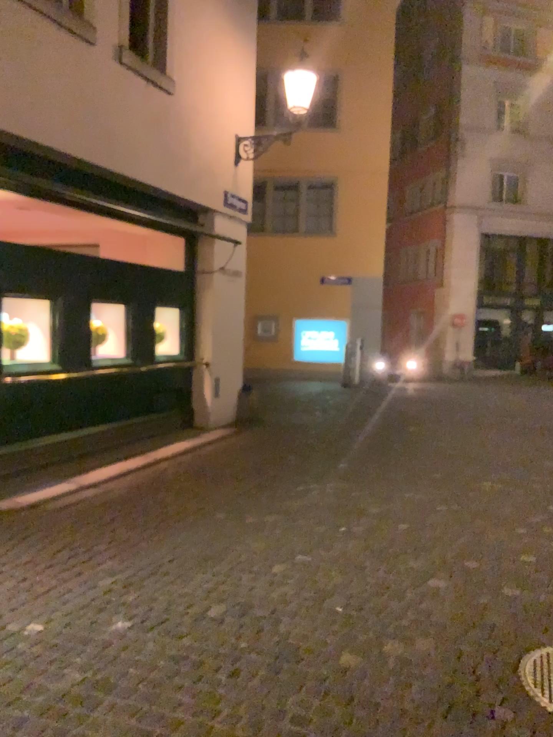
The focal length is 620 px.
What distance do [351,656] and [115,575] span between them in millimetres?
1605

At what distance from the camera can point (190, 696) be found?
253 centimetres

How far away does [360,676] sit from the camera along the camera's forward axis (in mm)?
2689

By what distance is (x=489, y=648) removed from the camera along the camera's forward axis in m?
2.97

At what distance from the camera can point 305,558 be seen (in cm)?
402

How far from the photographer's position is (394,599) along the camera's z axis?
3.44 meters

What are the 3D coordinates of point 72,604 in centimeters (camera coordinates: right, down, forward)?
(-110, 132, 337)

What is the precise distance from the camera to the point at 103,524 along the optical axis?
470cm

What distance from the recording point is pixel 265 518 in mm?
4867

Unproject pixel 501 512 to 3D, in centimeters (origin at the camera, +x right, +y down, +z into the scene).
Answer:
(179, 121, 493)

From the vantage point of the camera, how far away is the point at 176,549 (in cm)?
420

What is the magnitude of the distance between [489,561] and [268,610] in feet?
5.22

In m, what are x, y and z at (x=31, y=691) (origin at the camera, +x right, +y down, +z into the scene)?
(-1.02, 1.38, 2.59)

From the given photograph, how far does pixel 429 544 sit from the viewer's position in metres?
4.28
